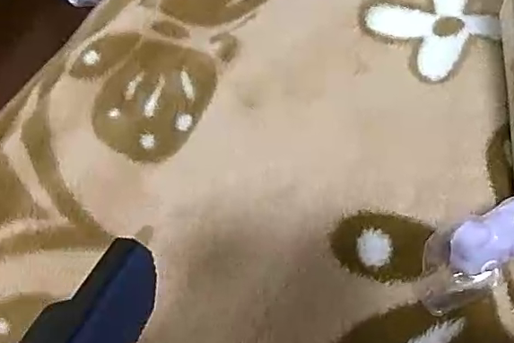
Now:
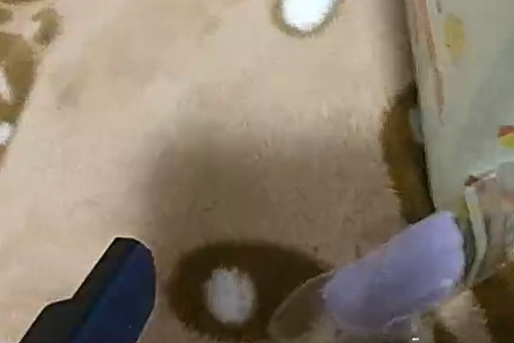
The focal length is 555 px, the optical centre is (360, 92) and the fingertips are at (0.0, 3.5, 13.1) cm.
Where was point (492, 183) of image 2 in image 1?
out of view
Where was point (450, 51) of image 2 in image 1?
out of view
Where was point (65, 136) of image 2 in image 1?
[247, 130]
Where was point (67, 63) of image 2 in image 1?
[247, 78]
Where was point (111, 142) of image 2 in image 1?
[285, 139]
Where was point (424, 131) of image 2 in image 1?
out of view
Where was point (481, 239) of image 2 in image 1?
out of view
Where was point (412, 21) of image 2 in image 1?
[510, 82]
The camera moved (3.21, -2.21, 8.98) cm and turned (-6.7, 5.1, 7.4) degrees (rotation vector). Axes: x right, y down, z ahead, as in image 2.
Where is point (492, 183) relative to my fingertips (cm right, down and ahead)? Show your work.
In image 1: out of view, so can't triangulate
Estimated depth: about 13.9 cm
Right of the camera: about 3.4 cm
Down from the camera: about 2.4 cm
From the fingertips = (right, down, depth) - fingertips = (3.4, 2.4, 13.9) - (0.0, 3.5, 13.1) = (3.4, -1.1, 0.8) cm
Between the fingers? maybe
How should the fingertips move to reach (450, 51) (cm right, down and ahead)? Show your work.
In image 1: out of view, so can't triangulate
Estimated depth: about 14.1 cm
Right of the camera = (x - centre x) * depth / focal length = (450 - 360) * 14.1 / 555 = 2.3 cm
Down from the camera = (y - centre y) * depth / focal length = (51 - 92) * 14.1 / 555 = -1.0 cm
From the fingertips = (right, down, depth) - fingertips = (2.3, -1.0, 14.1) - (0.0, 3.5, 13.1) = (2.3, -4.5, 1.0) cm
Between the fingers? no
